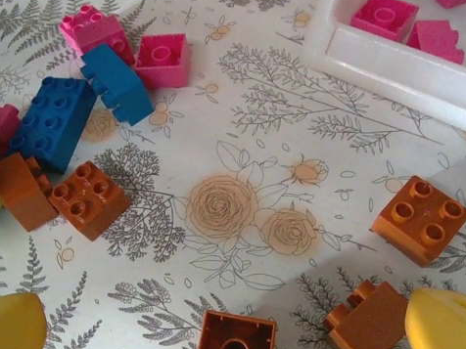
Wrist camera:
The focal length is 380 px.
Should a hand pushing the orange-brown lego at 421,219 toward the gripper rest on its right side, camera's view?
Yes.
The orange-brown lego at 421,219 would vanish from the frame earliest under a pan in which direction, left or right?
Left.
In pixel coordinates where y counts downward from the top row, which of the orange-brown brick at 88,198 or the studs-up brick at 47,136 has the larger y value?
The orange-brown brick.
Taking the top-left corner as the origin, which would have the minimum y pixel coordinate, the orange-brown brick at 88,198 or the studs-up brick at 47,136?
The studs-up brick.
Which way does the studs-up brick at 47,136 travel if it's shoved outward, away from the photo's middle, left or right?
Left.
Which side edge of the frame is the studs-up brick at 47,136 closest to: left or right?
Left.
